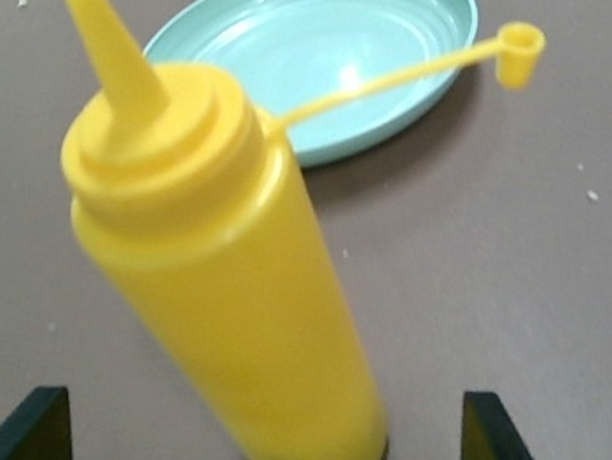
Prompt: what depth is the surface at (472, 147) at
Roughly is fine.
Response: approximately 322 mm

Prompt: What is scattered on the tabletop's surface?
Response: Small white specks

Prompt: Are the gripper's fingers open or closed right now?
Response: Open

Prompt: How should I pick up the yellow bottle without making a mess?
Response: Grip its body gently, without squeezing

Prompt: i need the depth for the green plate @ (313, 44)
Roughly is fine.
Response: approximately 402 mm

